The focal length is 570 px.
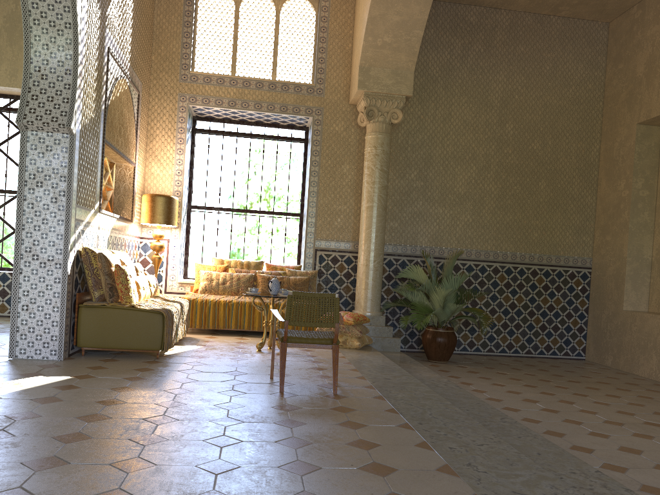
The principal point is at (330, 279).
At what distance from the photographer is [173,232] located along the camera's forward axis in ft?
42.1

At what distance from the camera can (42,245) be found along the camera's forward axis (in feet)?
25.5

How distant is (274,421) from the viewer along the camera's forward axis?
5.50m

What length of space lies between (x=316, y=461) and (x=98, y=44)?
24.3 ft

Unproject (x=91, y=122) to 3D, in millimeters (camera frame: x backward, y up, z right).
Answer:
(-8601, 2370, -3589)

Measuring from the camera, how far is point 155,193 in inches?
503

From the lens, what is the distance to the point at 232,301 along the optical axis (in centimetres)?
1176

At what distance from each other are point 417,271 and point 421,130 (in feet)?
11.6

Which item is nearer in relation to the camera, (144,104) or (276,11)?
(144,104)

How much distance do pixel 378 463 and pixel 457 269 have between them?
385 inches

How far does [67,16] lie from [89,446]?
595 centimetres

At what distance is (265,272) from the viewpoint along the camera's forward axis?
12.7 m

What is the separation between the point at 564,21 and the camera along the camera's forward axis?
1390cm

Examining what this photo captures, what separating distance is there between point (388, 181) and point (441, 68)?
3259 mm

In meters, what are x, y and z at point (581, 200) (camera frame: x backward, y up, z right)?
(-14.08, 1.96, 6.19)

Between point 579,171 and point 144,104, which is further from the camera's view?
point 579,171

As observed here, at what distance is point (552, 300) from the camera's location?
46.1 feet

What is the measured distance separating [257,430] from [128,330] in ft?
12.9

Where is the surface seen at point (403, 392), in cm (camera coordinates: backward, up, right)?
(-723, -143, 93)

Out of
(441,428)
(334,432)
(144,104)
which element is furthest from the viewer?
(144,104)

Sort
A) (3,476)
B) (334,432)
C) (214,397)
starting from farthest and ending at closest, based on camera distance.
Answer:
(214,397) > (334,432) > (3,476)

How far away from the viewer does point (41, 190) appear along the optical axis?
7.74 metres

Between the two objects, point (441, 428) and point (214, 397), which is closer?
point (441, 428)
